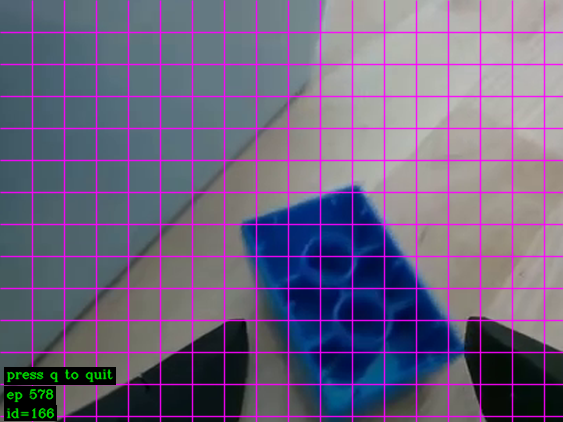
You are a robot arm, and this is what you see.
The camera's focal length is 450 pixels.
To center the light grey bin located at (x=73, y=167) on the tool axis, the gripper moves 2 inches left and 2 inches up.
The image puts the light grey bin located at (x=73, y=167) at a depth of 3 inches.
